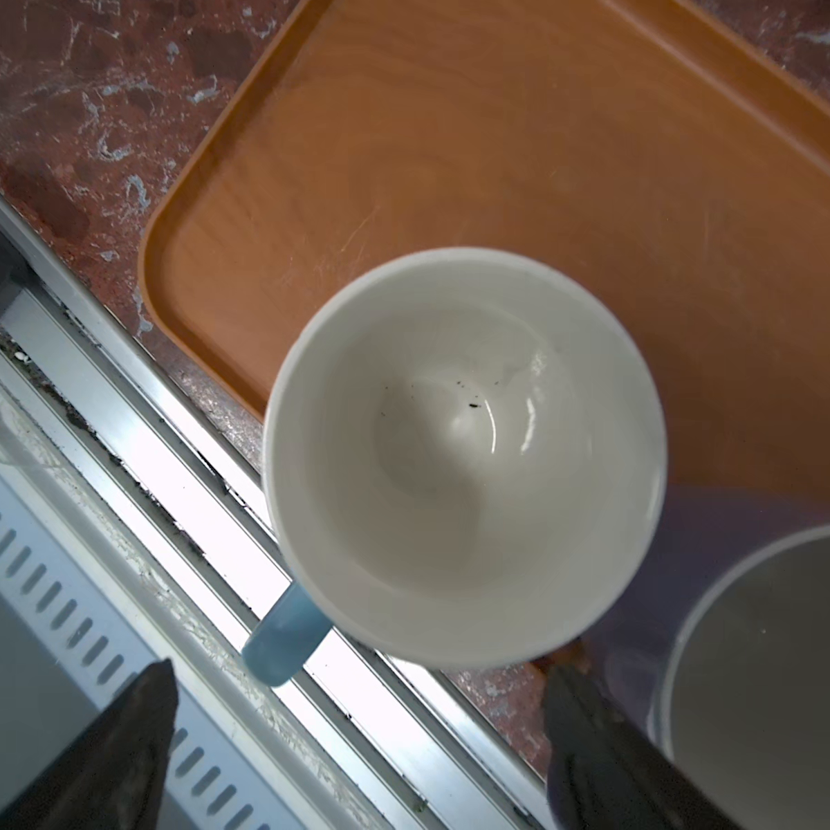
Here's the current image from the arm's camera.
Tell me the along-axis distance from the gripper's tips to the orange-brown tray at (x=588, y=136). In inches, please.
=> 6.2 in
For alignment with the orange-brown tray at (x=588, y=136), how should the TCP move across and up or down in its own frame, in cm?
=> right by 10.0 cm and up by 9.8 cm
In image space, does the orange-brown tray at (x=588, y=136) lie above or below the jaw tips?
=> above
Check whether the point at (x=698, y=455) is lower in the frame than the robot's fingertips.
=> no
